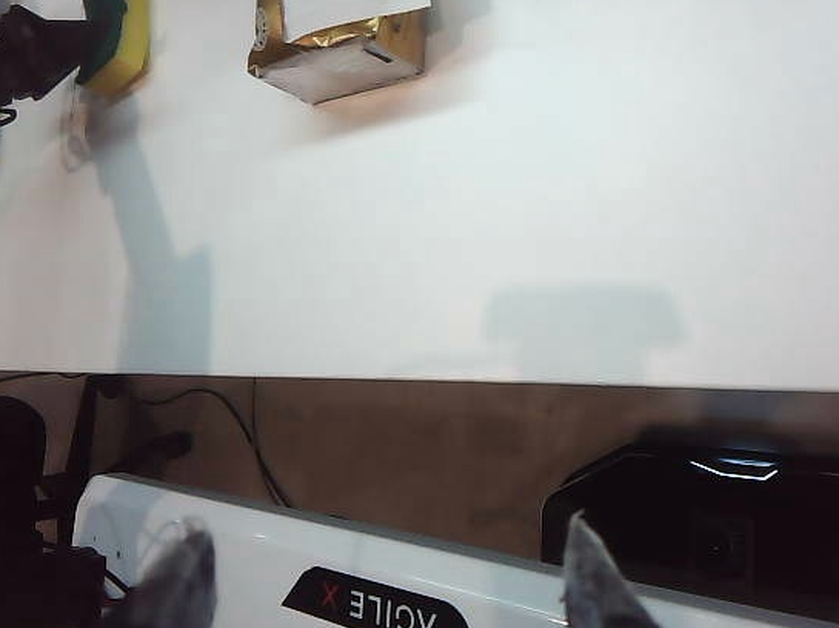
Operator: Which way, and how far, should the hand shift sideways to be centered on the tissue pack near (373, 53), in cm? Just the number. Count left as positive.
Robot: 4.5
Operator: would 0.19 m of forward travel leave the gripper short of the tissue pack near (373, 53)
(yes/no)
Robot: Yes
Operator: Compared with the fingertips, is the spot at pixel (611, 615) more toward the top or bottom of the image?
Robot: Bottom
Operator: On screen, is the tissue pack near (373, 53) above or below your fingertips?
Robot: Above
